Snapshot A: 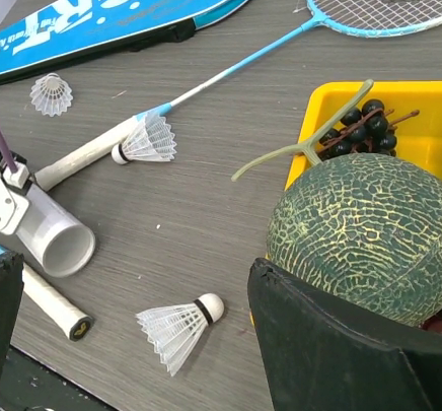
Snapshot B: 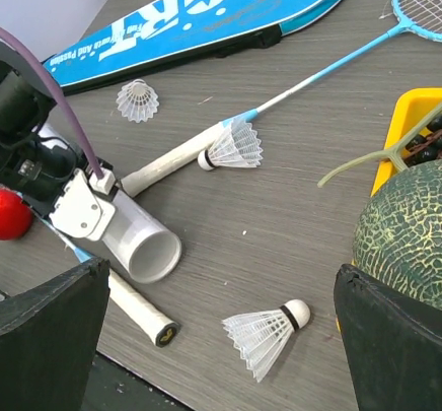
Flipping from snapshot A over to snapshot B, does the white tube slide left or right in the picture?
right
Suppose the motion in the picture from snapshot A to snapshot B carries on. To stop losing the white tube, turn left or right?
right
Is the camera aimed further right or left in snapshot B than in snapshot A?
left
